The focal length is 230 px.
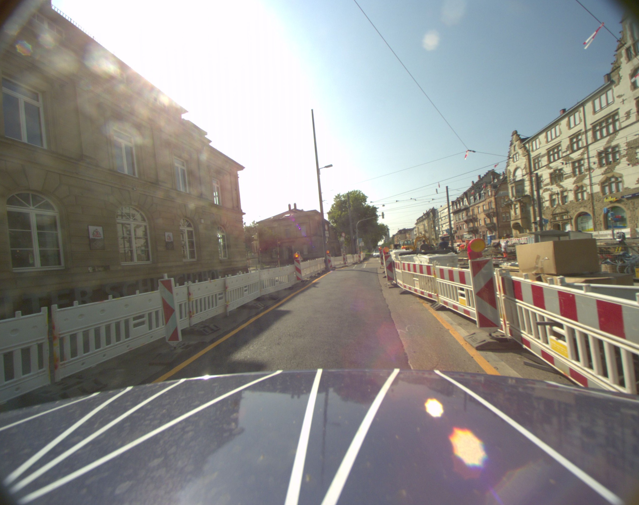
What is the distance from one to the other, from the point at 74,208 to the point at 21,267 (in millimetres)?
2560

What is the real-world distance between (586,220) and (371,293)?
4432 cm

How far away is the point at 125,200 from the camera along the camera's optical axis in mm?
10756

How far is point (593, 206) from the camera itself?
30.4 meters

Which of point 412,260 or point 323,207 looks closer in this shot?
point 412,260

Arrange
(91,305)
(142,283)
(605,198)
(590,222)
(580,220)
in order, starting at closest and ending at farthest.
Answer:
(91,305), (142,283), (605,198), (590,222), (580,220)

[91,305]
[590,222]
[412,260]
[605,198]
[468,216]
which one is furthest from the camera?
[468,216]

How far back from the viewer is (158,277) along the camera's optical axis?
39.4 feet

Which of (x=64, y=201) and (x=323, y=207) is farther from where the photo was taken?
(x=323, y=207)

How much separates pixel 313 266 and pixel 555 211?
44775mm

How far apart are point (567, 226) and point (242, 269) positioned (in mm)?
48147

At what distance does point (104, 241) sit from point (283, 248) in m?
39.7

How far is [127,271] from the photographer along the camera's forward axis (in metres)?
10.5

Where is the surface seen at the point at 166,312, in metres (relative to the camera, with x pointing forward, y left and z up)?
(3.57, 2.40, -0.95)

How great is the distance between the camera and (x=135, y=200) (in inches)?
440

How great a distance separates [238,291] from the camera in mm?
6773

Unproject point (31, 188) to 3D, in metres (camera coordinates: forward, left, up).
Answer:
(7.82, 9.81, 2.17)

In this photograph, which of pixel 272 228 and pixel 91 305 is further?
pixel 272 228

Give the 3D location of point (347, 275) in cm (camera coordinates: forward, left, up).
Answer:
(1280, -158, -129)

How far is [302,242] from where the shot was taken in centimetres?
4848

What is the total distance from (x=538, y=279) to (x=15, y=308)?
43.5ft

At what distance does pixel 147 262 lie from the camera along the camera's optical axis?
12058 millimetres

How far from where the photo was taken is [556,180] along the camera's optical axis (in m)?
36.4
